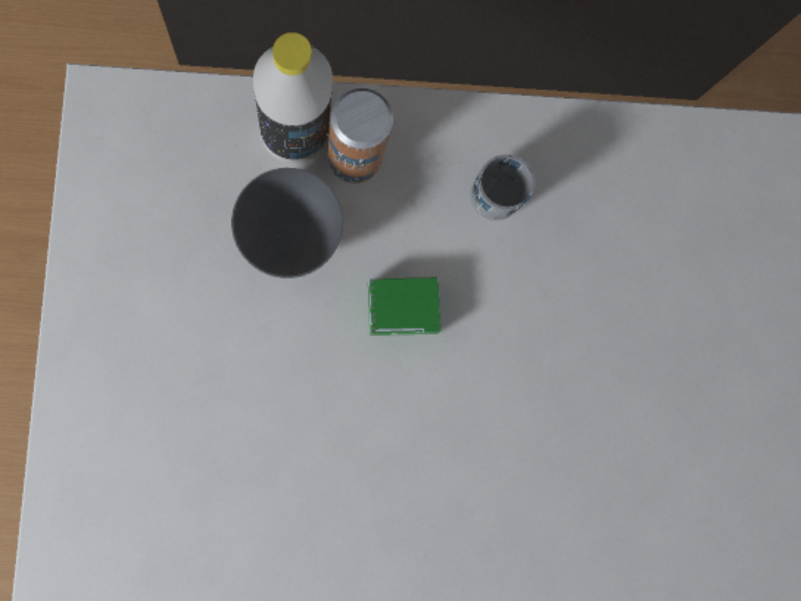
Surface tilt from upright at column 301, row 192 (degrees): 35
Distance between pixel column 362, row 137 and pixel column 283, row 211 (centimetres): 15
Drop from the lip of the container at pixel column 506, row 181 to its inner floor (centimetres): 5
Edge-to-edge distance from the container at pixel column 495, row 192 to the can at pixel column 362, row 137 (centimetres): 9
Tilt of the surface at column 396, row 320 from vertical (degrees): 90
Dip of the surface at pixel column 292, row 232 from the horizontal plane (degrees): 0
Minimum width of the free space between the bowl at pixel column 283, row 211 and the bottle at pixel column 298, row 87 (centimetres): 2
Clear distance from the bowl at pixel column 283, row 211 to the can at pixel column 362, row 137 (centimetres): 2
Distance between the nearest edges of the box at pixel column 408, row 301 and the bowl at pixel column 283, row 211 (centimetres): 4
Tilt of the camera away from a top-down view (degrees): 9
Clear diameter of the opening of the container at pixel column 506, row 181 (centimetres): 5
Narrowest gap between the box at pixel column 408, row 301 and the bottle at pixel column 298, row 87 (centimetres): 13
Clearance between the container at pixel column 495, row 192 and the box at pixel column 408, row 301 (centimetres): 8
